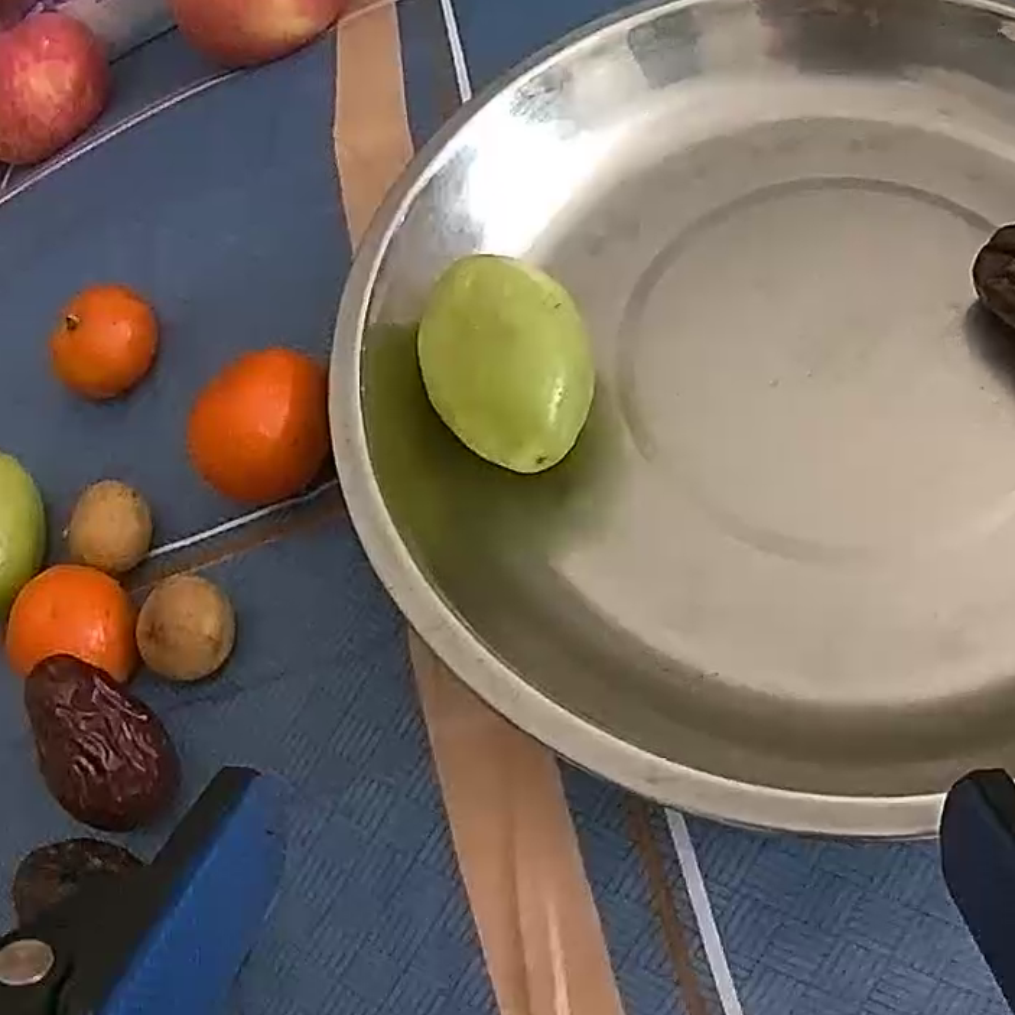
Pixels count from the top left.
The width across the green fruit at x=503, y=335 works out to forty-three millimetres.
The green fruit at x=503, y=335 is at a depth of one hundred eighty-five millimetres.
